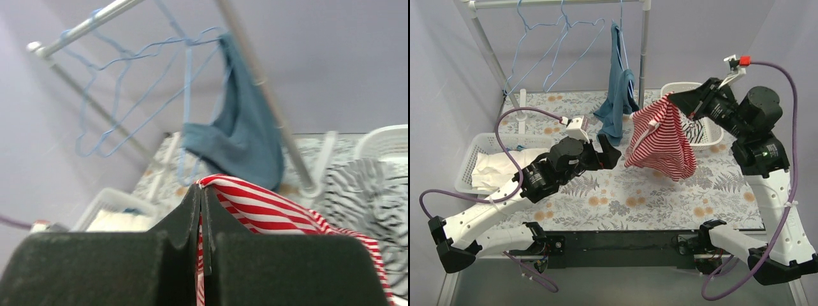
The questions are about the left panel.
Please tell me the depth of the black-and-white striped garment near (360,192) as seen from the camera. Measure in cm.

49.4

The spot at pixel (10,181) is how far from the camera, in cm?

72.9

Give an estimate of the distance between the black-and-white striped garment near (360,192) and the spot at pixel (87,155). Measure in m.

0.843

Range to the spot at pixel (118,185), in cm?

100.7

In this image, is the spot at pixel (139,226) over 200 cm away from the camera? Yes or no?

No

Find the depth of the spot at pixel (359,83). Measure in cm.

57.2

